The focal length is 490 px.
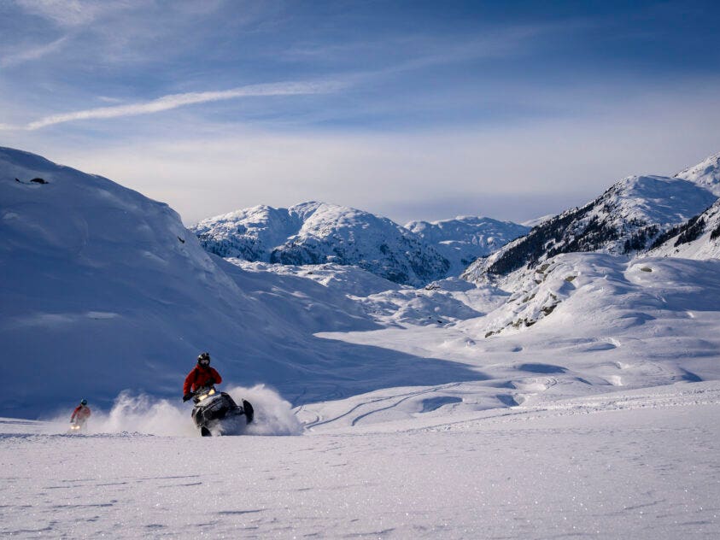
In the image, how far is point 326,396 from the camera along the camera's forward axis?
30500mm

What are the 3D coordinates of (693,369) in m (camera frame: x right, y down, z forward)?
(21.88, 6.54, 32.05)

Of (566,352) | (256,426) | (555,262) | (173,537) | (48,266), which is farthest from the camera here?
(555,262)

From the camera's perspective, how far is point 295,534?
13.3 ft

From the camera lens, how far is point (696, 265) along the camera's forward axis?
53.6m

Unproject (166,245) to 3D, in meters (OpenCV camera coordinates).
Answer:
(-16.53, -2.08, 42.13)

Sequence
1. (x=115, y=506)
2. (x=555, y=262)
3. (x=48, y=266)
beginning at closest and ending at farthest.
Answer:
(x=115, y=506) → (x=48, y=266) → (x=555, y=262)

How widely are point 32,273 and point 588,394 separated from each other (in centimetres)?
3304

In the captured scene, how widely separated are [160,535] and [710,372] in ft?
121

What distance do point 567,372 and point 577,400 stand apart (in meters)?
15.6

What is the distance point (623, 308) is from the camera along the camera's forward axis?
45029 mm

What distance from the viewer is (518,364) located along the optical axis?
36625 mm

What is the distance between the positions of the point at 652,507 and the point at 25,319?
2963 cm

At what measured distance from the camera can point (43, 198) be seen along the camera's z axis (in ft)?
117

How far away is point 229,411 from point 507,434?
6.87 metres

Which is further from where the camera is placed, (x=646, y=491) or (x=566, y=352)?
(x=566, y=352)

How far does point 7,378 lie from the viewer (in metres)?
22.9

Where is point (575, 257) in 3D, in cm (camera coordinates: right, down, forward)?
(2672, -153, 6070)

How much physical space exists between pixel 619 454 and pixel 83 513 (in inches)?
277

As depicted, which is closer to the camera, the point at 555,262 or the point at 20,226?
the point at 20,226

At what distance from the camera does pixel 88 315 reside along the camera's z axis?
28.7 m

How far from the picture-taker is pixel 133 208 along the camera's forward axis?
42.2 metres

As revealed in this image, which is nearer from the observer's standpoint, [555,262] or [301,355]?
[301,355]
